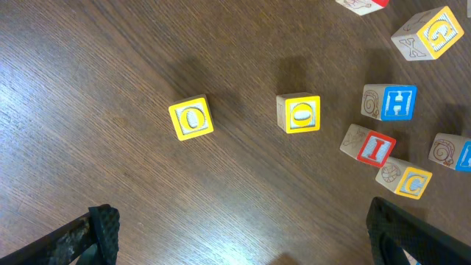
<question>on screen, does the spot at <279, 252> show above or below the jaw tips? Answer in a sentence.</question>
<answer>In the photo, the spot at <279, 252> is below the jaw tips.</answer>
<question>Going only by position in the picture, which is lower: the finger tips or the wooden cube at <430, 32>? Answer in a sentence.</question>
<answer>The finger tips are lower in the picture.</answer>
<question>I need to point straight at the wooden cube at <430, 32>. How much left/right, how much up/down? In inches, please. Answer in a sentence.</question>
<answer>Along its own axes, the gripper should go toward the wooden cube at <430, 32> by 6.3 inches right and 2.4 inches up.</answer>
